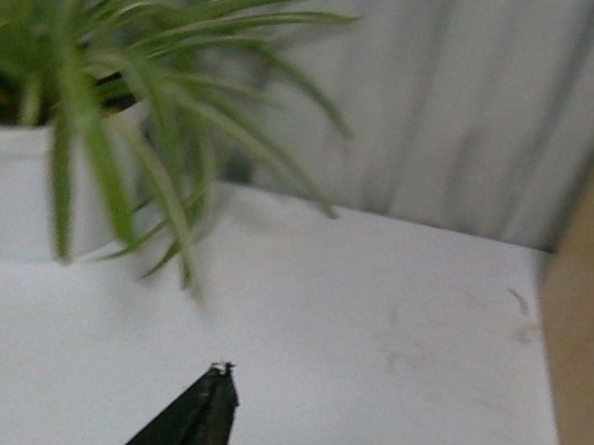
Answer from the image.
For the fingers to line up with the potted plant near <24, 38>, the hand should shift 24.1 centimetres left.
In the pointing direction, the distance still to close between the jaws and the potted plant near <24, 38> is 35.8 centimetres.
